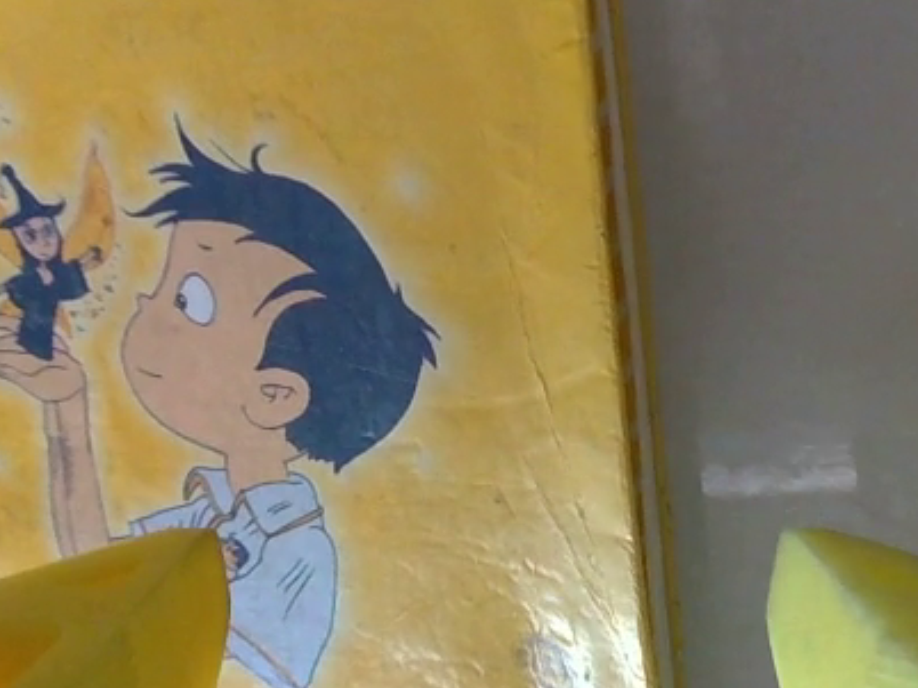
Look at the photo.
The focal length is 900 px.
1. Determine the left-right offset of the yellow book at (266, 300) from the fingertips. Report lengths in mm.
left by 31
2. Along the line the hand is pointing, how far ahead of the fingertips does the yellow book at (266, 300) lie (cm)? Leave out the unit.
3.5
